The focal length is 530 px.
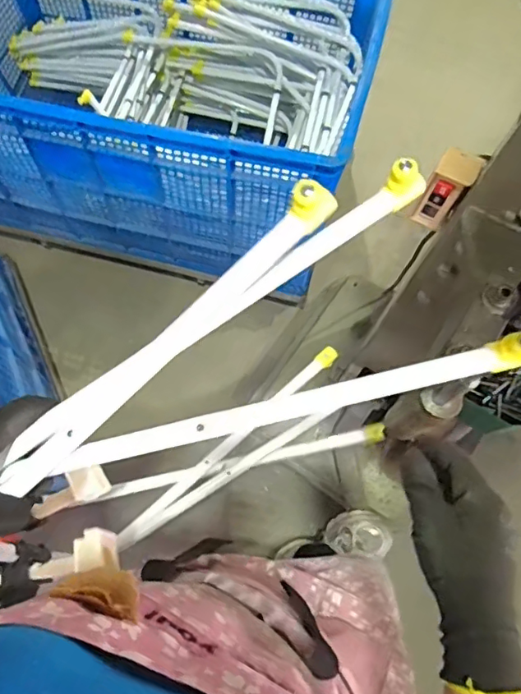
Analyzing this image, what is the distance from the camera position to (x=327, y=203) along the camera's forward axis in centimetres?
35.2

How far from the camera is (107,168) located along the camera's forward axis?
1132mm

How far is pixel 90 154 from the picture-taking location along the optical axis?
1.090 metres

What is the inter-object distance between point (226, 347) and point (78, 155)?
23.33 inches

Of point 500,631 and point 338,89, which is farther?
point 338,89

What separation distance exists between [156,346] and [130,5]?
1.522 metres

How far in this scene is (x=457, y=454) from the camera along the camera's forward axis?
0.426 m

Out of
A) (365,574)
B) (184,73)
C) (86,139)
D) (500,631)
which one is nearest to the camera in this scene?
(500,631)

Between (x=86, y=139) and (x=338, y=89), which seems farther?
(x=338, y=89)

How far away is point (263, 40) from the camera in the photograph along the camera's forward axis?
1440mm

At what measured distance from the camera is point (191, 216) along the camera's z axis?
3.987 feet

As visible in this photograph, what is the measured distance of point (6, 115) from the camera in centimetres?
101.9

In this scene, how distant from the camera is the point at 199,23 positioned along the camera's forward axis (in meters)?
1.396

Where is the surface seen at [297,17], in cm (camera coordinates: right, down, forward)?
(8.8, -84.2, 138.7)

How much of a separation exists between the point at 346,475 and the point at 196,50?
1.207m

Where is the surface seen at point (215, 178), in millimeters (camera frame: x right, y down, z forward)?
(-93, -339, 1072)

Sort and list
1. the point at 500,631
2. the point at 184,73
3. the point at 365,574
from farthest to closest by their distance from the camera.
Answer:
1. the point at 184,73
2. the point at 365,574
3. the point at 500,631

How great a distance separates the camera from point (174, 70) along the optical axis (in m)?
1.500

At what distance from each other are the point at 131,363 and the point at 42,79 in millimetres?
1666

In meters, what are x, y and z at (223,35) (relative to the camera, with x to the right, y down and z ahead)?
(-0.102, -0.830, 1.425)

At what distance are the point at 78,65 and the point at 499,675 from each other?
5.980 feet

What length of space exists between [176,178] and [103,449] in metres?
0.858

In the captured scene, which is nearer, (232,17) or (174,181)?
(174,181)
